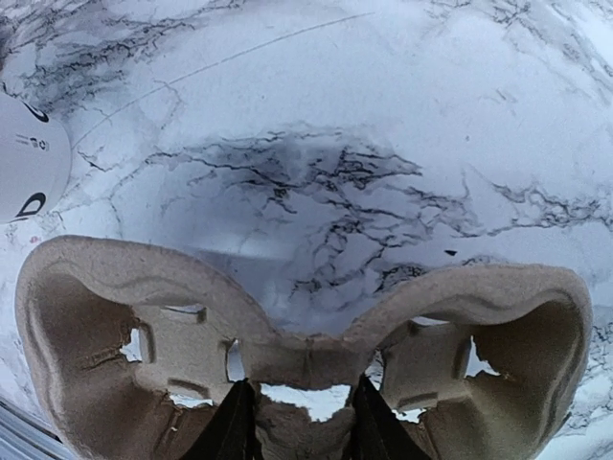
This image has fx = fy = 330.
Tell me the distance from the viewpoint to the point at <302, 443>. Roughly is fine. 71mm
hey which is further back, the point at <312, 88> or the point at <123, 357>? The point at <312, 88>
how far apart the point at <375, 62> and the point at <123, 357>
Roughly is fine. 177mm
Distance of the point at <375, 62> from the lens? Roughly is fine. 145mm
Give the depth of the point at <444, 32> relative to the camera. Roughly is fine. 142mm
